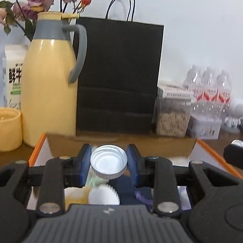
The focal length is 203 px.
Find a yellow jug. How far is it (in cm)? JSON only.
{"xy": [50, 92], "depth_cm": 42.6}
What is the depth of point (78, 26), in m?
0.399
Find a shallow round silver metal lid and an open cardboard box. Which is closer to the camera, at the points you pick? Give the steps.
Shallow round silver metal lid: pixel (108, 161), depth ≈ 13.0 cm
Open cardboard box: pixel (200, 151), depth ≈ 39.1 cm
Depths: 13.0 < 39.1
Closer: shallow round silver metal lid
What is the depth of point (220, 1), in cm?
62.1
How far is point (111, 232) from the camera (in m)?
0.048
